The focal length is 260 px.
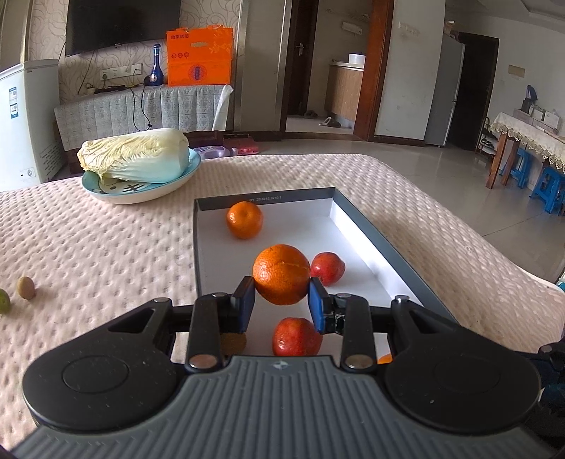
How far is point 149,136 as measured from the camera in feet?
1.121

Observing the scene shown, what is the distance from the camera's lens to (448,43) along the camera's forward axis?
2.077 m

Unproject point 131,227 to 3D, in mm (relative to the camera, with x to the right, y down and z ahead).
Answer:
(-187, 8, 290)

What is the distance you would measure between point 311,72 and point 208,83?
215.2 centimetres

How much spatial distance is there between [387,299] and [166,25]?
6.761 ft

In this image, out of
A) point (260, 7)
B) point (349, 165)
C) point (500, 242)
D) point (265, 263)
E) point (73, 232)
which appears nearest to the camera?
point (265, 263)

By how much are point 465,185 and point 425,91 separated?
3.925 ft

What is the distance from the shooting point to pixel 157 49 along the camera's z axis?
4.541ft

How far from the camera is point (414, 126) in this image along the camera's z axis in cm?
262.1

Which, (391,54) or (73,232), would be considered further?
(391,54)

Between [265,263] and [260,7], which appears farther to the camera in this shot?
[260,7]

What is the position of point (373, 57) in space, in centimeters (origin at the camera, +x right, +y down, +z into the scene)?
(90.8, -161.6, 211.7)

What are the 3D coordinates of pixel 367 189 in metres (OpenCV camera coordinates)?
(0.149, -0.056, 0.436)

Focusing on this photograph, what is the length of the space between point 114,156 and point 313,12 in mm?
3482

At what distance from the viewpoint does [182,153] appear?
14.51 inches

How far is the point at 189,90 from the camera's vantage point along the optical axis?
140.3cm

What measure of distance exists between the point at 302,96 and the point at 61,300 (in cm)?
354.9

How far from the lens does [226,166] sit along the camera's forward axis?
18.05 inches

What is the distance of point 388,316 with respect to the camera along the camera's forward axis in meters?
0.091

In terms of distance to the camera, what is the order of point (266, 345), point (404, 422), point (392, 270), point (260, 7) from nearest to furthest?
point (404, 422) < point (266, 345) < point (392, 270) < point (260, 7)

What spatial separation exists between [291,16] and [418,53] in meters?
1.446

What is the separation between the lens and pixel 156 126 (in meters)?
1.465

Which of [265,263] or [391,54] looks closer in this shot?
[265,263]
